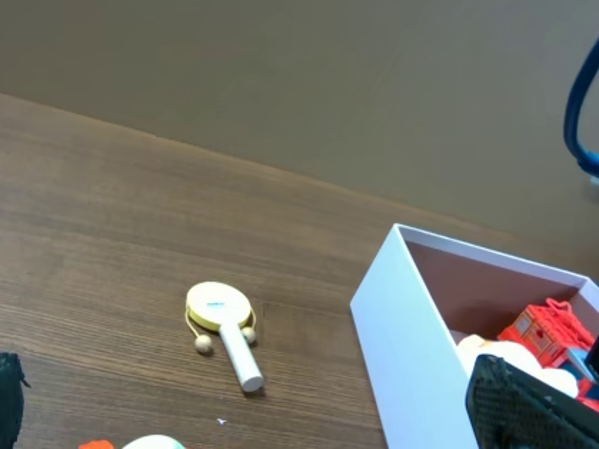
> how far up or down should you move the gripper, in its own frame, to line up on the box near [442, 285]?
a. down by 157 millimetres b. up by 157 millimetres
a
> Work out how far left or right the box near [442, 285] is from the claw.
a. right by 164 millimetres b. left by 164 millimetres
a
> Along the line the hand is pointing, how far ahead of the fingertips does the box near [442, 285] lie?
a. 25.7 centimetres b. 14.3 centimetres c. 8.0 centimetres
a
